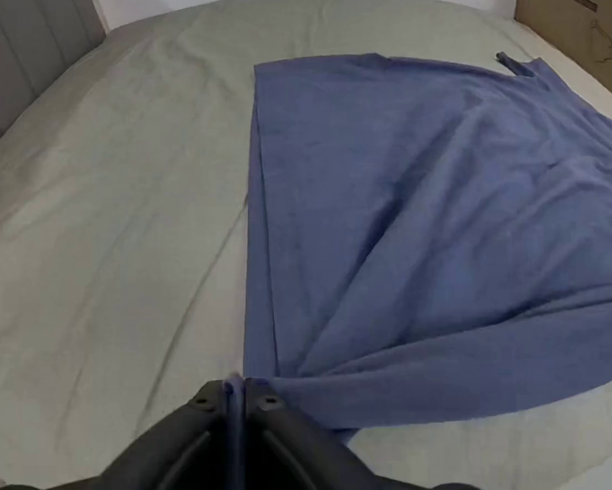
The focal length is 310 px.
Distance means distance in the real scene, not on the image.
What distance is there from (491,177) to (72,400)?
36.0cm

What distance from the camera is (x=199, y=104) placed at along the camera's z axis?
332mm

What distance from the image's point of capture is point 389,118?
29.4 centimetres

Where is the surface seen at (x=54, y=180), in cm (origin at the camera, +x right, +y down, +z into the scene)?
(-27.3, -7.6, 26.4)

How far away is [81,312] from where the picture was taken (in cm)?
17.7

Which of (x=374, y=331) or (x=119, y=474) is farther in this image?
(x=374, y=331)

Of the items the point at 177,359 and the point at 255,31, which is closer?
the point at 177,359

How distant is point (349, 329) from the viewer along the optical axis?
0.553 ft

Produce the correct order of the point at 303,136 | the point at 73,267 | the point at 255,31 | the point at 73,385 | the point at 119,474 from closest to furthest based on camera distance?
the point at 119,474 → the point at 73,385 → the point at 73,267 → the point at 303,136 → the point at 255,31

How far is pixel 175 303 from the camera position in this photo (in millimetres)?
186

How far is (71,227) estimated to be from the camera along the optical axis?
0.222 meters

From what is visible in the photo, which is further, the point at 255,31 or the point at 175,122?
the point at 255,31

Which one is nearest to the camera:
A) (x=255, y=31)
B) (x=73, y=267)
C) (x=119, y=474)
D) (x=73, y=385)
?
(x=119, y=474)

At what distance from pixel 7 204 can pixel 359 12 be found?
0.769 metres

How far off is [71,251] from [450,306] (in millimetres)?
285

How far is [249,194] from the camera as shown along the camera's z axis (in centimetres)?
23.7

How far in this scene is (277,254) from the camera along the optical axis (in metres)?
0.200

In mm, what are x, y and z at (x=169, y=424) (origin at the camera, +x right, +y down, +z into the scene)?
(-36, 50, 71)

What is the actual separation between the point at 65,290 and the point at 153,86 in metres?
0.333

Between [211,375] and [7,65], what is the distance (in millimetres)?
723

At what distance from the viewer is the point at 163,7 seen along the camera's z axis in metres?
0.766

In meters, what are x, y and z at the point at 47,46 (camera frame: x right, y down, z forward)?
(-0.581, -0.500, 0.468)

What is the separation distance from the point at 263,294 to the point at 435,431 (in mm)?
131
